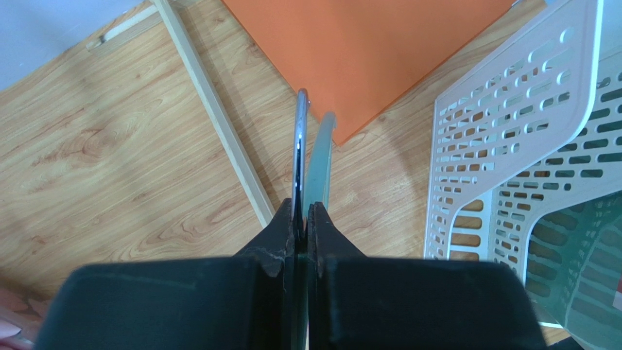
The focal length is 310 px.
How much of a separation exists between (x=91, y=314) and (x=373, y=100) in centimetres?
42.8

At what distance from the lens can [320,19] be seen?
0.405 m

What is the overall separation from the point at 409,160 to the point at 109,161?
0.450 meters

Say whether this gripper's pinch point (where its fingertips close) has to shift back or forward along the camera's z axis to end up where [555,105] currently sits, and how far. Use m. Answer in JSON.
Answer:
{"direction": "forward", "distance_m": 0.035}

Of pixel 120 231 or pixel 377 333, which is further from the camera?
pixel 120 231

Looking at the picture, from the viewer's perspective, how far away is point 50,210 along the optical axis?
0.490 m

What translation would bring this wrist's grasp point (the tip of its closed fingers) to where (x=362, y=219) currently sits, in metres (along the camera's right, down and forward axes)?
(0.078, 0.046, 0.290)

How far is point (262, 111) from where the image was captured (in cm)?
45.6

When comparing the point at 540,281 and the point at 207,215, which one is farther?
the point at 207,215

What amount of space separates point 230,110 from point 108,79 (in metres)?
0.203

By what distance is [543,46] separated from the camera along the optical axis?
20.1cm

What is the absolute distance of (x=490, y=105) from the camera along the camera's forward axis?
0.880ft

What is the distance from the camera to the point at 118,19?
47.8 centimetres

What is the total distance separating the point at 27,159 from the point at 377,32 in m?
0.571

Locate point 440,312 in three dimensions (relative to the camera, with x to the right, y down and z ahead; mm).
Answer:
(13, 14, 31)

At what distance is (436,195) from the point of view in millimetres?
404

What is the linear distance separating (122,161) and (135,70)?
0.141 metres

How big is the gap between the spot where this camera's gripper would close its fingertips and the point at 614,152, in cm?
25.4

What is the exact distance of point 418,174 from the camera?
43.2cm

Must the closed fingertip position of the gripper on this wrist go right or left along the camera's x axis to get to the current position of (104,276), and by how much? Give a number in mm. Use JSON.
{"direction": "left", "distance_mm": 21}

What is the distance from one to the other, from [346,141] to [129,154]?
1.079 ft

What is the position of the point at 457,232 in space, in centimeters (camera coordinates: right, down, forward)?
(20.3, 7.8, 42.1)

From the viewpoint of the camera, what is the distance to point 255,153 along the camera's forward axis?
456 millimetres

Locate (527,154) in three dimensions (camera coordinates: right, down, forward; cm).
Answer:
(14.8, -1.3, 20.8)

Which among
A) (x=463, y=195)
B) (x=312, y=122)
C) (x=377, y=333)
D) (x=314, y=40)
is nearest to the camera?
(x=377, y=333)

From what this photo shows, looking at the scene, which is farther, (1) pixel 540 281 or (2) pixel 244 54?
(2) pixel 244 54

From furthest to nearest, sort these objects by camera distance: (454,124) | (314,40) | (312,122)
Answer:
(312,122)
(314,40)
(454,124)
